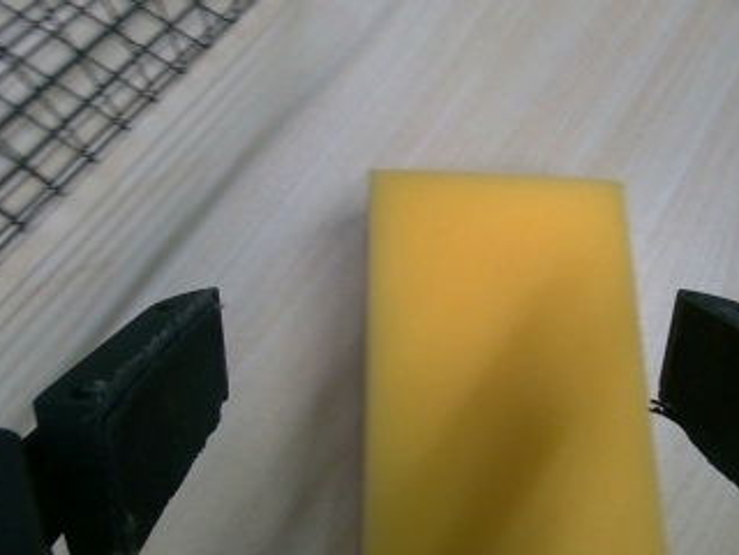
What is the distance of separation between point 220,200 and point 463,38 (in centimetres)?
10.3

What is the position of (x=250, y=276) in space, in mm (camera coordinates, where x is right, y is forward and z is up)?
(-35, 151, 0)

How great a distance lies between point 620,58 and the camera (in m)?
0.181

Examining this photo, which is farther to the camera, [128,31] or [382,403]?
[128,31]

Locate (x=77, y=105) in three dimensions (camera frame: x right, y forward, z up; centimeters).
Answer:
(-9.0, 16.0, 5.3)

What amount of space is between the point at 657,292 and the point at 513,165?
0.207ft

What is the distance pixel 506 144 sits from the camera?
0.168 metres

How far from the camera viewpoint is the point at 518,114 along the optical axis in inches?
6.75

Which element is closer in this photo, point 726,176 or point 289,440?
point 289,440

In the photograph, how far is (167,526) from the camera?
13.4 centimetres

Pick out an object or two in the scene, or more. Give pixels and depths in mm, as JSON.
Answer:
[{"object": "basket", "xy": [15, 114], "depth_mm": 157}, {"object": "sponge", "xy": [504, 348], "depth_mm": 117}]

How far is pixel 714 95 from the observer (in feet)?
0.590

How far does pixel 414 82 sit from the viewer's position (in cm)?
17.1

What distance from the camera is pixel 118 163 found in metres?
0.157

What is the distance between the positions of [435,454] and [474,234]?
2.09 inches

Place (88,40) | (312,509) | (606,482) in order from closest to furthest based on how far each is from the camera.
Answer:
(606,482) → (312,509) → (88,40)

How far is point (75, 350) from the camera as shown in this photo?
143 millimetres

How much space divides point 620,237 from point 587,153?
0.056 m
